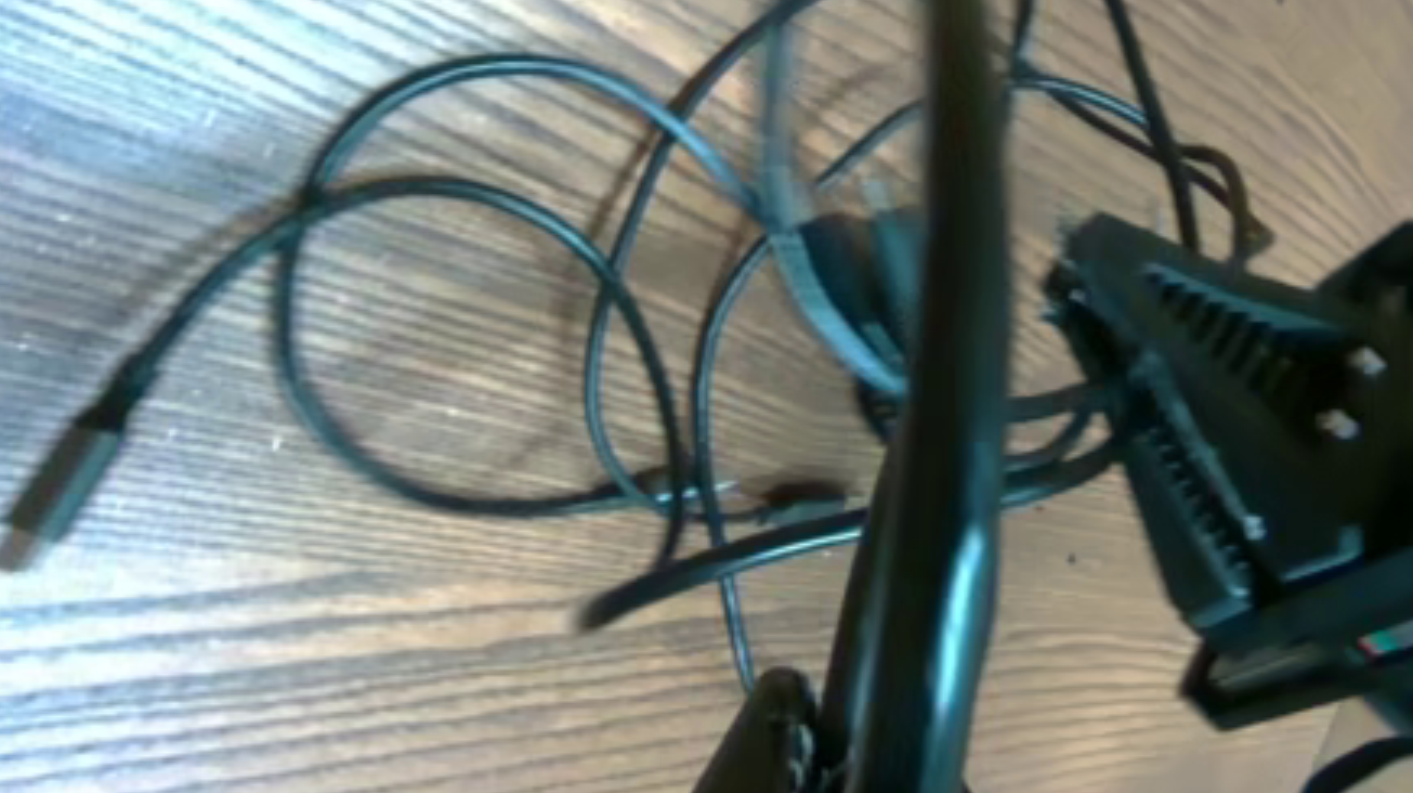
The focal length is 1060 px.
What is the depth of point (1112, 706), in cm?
57.0
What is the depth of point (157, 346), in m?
0.23
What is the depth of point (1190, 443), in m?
0.21
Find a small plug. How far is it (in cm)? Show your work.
Position in the image: (60, 485)
Edge pixels: (9, 569), (125, 388)
Apparent size = sqrt((125 - 9)^2 + (569 - 388)^2) = 215 px
Real size: about 4.4 cm
Depth = focal length * real size / apparent size = 1060 * 4.4 / 215 = 21.7 cm
